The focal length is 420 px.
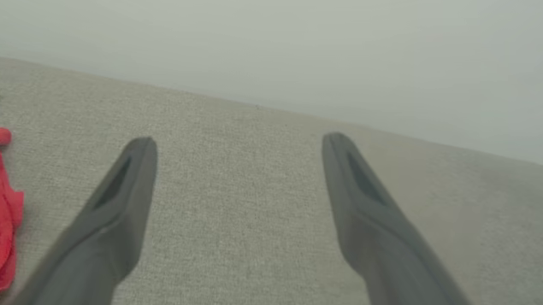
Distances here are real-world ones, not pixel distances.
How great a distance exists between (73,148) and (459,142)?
2.150 ft

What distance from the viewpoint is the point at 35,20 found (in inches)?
22.87

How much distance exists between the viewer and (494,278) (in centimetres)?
33.3

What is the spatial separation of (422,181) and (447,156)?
92mm

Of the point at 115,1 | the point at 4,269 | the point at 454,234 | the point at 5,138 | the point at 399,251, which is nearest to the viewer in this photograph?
the point at 399,251

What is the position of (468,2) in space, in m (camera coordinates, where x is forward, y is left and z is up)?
(0.618, -0.295, 0.225)

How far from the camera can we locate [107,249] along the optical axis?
0.08 m

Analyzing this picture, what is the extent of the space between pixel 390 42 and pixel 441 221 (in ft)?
1.16

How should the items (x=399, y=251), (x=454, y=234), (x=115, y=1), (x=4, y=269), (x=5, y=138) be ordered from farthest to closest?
(x=115, y=1)
(x=454, y=234)
(x=5, y=138)
(x=4, y=269)
(x=399, y=251)

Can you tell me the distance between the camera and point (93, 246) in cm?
7.4

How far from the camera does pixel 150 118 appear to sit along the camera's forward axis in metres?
0.40

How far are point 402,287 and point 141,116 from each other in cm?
36.2

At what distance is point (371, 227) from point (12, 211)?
0.774 ft

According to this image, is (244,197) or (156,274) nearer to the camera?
(156,274)

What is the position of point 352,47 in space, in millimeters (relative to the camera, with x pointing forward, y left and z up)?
(640, -125, 163)

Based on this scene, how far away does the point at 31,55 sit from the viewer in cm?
60.9

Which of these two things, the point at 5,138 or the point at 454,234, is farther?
the point at 454,234

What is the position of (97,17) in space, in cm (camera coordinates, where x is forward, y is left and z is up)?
(58.5, 25.2, 19.5)

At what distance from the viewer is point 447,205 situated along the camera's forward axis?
1.324ft

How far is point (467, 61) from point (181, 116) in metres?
0.49

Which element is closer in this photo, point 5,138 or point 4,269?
point 4,269

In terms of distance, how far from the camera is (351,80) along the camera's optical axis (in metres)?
0.67

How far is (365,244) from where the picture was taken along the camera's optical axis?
8.0 centimetres
